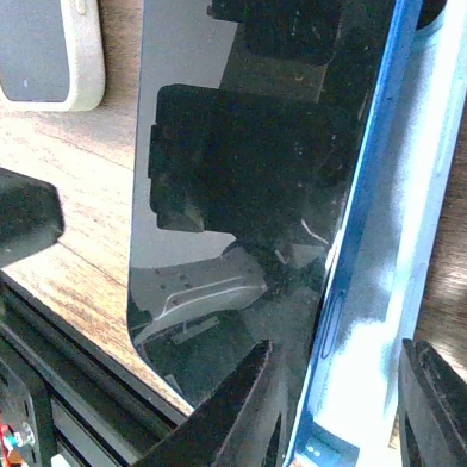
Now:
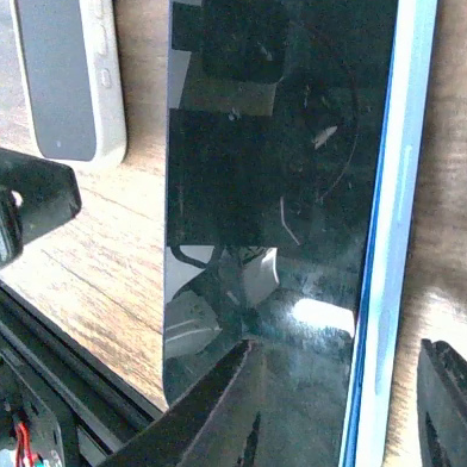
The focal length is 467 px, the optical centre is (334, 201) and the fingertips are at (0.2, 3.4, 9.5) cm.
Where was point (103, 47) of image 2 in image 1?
out of view
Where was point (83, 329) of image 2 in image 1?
[57, 294]
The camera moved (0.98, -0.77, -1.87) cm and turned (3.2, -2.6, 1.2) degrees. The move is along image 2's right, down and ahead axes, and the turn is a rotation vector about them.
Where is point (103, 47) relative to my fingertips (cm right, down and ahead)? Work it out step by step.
Match in image 1: out of view, so can't triangulate
Depth: about 17.8 cm
Right of the camera: about -8.9 cm
Down from the camera: about -6.0 cm
From the fingertips = (right, down, depth) - fingertips = (-8.9, -6.0, 17.8) - (0.2, 3.4, 9.5) = (-9.1, -9.4, 8.3) cm
Is that point where the fingertips would close? no
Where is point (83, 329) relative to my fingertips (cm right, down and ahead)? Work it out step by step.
Match in image 1: (57, 294)
Lens distortion: small
Corrected for the turn = (57, 294) rotated by (-3.2, 2.6, -1.2) degrees = (84, 324)
Shift in y = 324 - 329 = -5 px, too small to triangulate
Depth: about 26.1 cm
Right of the camera: about -14.2 cm
Down from the camera: about 7.3 cm
From the fingertips = (right, down, depth) - fingertips = (-14.2, 7.3, 26.1) - (0.2, 3.4, 9.5) = (-14.4, 3.9, 16.6) cm
Is that point where the fingertips would close? no
